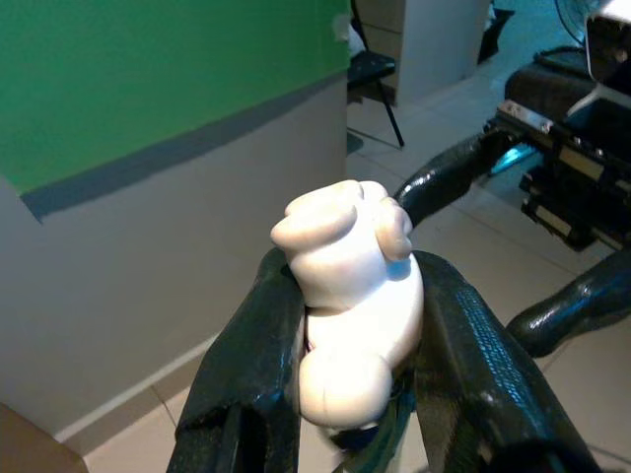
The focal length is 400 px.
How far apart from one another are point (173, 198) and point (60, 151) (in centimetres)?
17.4

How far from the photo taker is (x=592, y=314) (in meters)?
0.118

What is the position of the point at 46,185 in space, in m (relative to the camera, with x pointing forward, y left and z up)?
(0.492, 0.335, 0.065)

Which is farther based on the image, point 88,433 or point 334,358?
point 88,433

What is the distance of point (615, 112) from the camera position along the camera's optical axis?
0.144 meters

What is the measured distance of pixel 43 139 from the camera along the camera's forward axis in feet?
1.486

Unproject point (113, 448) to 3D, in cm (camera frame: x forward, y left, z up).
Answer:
(86.7, 44.3, -45.9)

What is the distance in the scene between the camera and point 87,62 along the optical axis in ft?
1.449

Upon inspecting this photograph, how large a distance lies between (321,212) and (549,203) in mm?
136

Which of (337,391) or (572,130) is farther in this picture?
(572,130)

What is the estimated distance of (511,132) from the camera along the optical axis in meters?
0.168

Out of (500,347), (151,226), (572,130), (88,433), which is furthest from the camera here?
(88,433)

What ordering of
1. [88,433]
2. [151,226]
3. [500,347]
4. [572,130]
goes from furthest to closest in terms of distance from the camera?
[88,433]
[151,226]
[572,130]
[500,347]

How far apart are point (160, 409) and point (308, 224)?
3.261 feet

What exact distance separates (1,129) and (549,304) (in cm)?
52.4

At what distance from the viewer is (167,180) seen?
1.957 ft

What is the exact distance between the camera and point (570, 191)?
16.1 cm

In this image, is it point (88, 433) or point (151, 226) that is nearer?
point (151, 226)

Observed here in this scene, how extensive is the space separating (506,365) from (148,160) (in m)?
0.581

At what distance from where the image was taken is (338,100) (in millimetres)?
754

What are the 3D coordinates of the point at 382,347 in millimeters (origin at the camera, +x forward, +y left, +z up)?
(73, -12, -20)

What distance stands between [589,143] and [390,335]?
0.125 meters

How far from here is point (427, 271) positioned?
0.083 m
